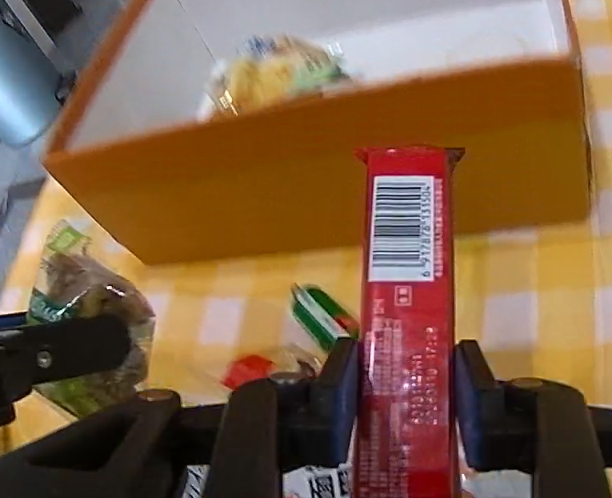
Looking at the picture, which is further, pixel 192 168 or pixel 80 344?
pixel 192 168

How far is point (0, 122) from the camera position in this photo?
1.444 metres

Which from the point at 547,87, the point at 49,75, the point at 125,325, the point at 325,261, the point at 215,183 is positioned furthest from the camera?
the point at 49,75

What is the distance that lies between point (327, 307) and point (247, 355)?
49mm

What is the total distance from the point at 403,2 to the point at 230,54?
16.1 cm

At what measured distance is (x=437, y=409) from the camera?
0.130 meters

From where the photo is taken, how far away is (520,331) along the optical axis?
0.277 meters

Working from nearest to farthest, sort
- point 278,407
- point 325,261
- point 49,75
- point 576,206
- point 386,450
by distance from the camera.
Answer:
1. point 278,407
2. point 386,450
3. point 576,206
4. point 325,261
5. point 49,75

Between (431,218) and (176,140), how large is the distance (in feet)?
0.574

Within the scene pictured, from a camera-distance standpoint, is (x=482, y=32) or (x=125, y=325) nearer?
(x=125, y=325)

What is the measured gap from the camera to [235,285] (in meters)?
0.367

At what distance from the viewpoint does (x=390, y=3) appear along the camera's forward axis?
17.07 inches

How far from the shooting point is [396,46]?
43.3cm

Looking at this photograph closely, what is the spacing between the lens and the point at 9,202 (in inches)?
53.62

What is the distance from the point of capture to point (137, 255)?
39.5 centimetres

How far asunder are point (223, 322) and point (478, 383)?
0.866 ft

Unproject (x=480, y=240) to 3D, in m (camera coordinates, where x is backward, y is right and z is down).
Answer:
(-0.313, 0.093, -0.004)

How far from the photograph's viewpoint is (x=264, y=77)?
357 millimetres

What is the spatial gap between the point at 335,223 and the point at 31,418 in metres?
0.255

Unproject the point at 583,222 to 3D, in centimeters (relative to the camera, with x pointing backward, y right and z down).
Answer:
(-29.2, 14.5, -1.3)

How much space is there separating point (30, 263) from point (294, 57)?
0.284 metres

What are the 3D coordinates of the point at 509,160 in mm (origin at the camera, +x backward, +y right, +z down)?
(-262, 92, -40)

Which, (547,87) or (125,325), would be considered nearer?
(547,87)
